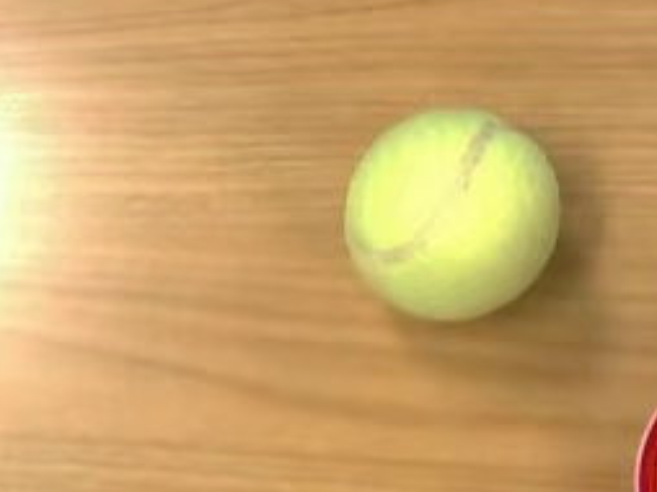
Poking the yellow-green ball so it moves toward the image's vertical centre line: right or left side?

right

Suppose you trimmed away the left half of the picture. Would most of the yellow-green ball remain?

yes

